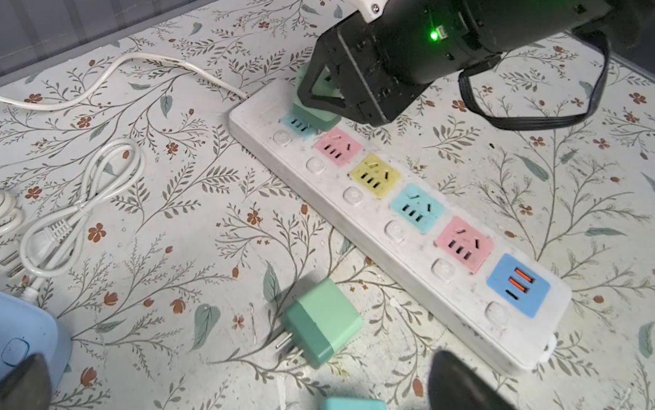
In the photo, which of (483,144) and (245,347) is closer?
(245,347)

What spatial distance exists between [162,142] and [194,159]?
4.2cm

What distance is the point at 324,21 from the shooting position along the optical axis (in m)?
0.515

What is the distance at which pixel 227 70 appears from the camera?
443 millimetres

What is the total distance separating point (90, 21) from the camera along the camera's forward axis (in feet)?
1.459

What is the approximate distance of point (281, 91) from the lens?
39.8 centimetres

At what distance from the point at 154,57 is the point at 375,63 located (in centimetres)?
31.3

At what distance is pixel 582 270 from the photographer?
0.388 m

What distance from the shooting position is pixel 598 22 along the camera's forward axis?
0.199 metres

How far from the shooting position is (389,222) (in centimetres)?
34.0

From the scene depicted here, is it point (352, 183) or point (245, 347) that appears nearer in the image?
point (245, 347)

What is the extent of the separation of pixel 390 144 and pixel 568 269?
6.77 inches

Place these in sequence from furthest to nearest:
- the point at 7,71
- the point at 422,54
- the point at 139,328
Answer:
the point at 7,71 → the point at 139,328 → the point at 422,54

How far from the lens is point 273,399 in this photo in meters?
0.291

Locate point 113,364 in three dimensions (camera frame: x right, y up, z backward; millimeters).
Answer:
(-159, -111, -277)

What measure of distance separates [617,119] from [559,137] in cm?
7.4

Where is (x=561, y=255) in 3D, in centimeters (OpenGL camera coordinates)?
(19.1, -3.6, -39.1)

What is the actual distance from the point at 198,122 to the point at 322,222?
0.167m

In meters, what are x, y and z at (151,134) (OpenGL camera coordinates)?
(-0.186, 0.069, -0.380)

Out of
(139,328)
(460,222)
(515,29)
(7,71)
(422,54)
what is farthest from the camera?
(7,71)

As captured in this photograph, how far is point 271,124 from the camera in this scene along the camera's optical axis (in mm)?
374

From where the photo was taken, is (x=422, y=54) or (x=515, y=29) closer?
(x=515, y=29)

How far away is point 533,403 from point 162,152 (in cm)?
35.2
